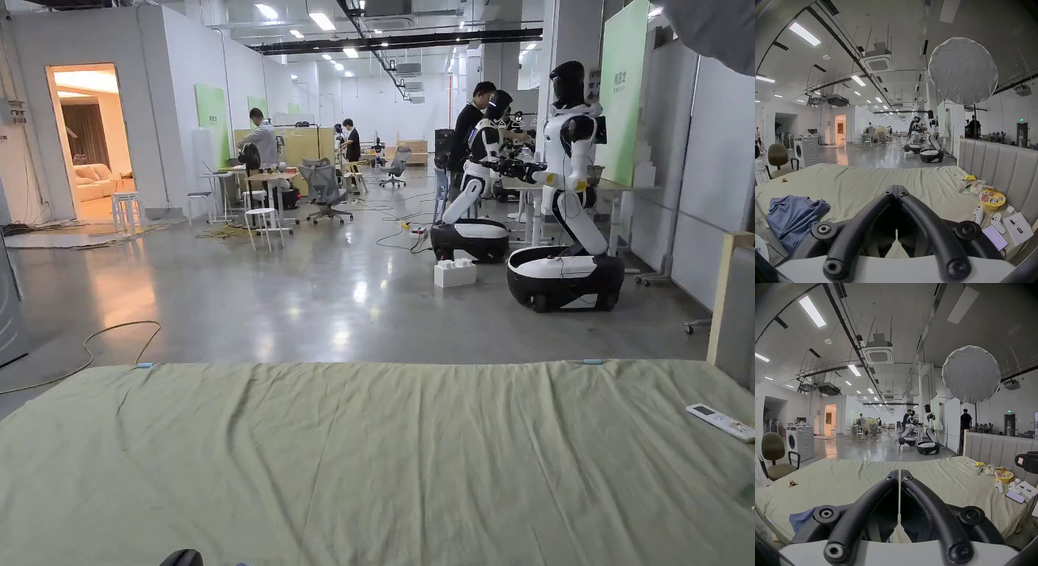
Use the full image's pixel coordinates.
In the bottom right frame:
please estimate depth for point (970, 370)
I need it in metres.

1.004 m

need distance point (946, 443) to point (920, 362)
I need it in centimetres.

520.4 cm

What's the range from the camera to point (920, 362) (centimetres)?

587.9 cm

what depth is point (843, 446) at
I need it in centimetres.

408.4 cm

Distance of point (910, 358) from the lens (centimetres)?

578.0 cm

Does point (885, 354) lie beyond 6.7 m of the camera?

no

